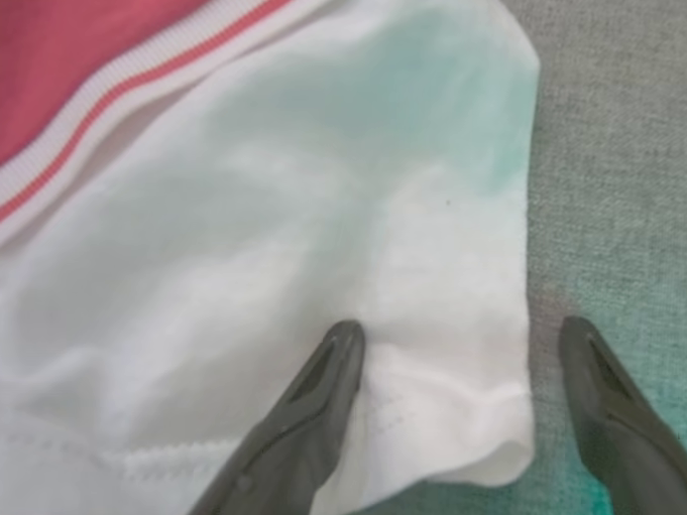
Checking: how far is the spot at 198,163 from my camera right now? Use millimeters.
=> Approx. 99 millimeters.
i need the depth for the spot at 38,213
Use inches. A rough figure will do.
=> Approx. 4 inches.
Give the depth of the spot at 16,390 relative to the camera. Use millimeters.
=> Approx. 93 millimeters.
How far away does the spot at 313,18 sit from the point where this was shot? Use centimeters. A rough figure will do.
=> Approx. 10 centimeters.
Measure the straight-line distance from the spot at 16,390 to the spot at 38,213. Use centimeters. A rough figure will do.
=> Approx. 4 centimeters.
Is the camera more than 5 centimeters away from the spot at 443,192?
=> Yes.
